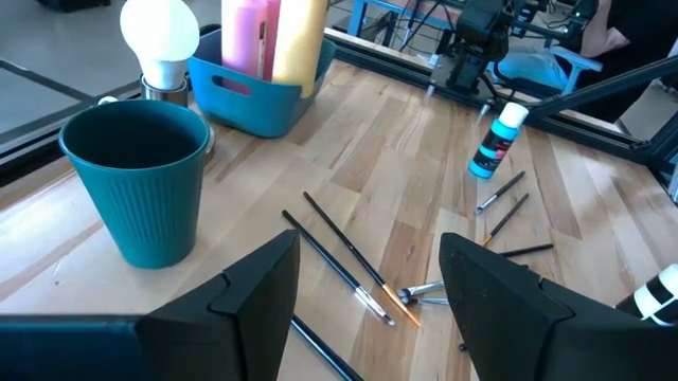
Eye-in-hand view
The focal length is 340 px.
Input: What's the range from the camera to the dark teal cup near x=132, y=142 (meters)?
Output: ~0.247 m.
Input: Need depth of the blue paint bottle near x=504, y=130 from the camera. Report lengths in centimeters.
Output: ~42.0 cm.
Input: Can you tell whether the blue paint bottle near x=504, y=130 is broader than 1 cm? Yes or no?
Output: Yes.
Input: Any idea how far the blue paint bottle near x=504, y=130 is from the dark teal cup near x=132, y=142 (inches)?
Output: ~15.6 in.
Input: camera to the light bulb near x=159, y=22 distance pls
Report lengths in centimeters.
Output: ~26.6 cm.
